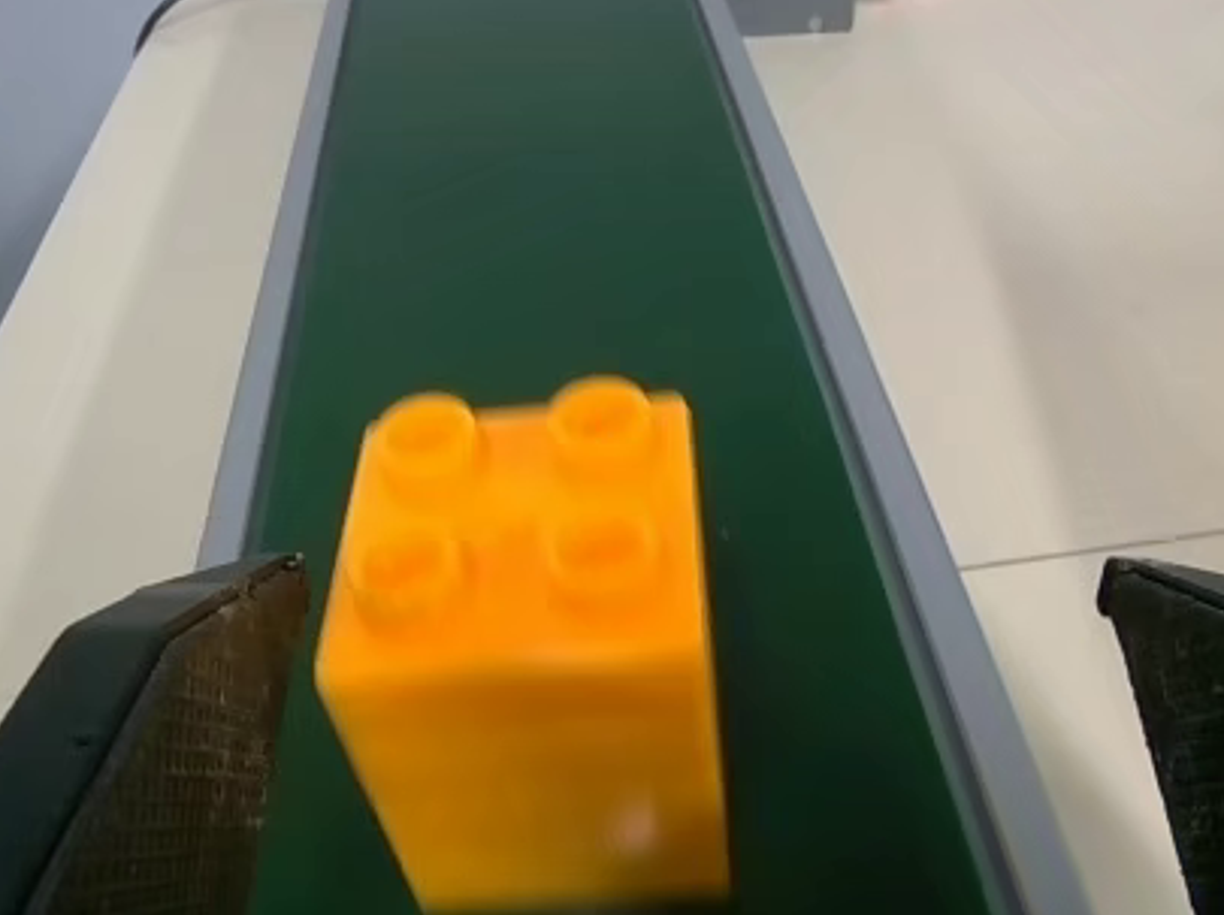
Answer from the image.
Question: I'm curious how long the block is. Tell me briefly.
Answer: The true length of the block, not its pixel size, is 4.5cm.

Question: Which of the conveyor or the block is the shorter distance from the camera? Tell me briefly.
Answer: Out of the conveyor and the block, closest to the camera is the block.

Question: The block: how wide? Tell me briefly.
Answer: Measured across, the block comes to 2.9cm.

